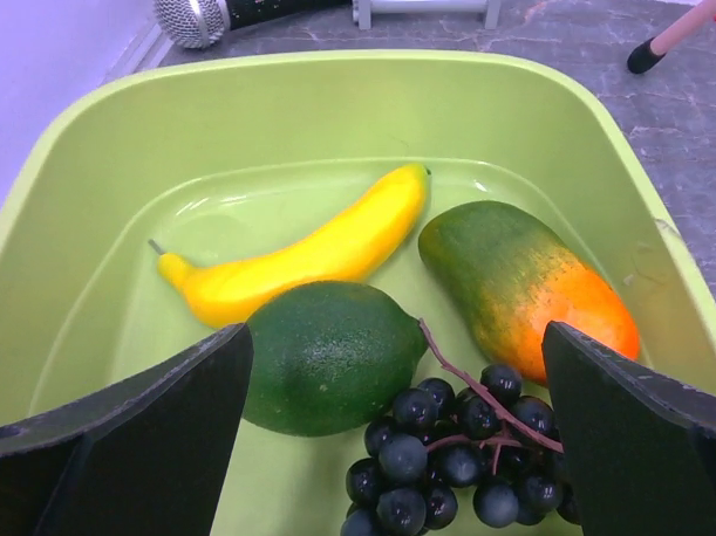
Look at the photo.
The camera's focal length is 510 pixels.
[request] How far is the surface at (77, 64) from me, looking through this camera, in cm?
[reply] Approximately 42.8 centimeters
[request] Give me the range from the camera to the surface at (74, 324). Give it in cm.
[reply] Approximately 24.3 centimeters
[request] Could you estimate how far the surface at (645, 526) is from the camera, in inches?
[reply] Approximately 3.3 inches
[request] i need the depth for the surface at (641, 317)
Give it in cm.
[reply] Approximately 21.5 centimeters
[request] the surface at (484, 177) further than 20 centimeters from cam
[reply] Yes
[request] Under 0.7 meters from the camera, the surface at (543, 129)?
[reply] Yes
